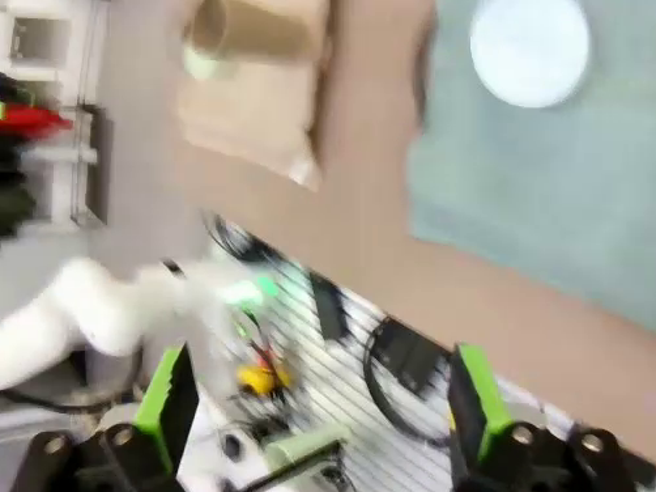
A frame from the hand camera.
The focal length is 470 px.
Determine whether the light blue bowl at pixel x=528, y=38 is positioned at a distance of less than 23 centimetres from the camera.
Nope.
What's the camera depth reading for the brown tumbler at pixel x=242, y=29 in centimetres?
56.3 centimetres.
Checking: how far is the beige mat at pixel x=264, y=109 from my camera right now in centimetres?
71.5 centimetres.
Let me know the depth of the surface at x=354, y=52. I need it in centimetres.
58.0 centimetres.
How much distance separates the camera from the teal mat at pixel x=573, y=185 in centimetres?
40.2 centimetres.
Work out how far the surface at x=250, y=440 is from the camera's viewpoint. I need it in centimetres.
102.1 centimetres.
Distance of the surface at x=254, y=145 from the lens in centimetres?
75.2 centimetres.
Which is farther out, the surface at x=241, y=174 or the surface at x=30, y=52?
The surface at x=30, y=52.
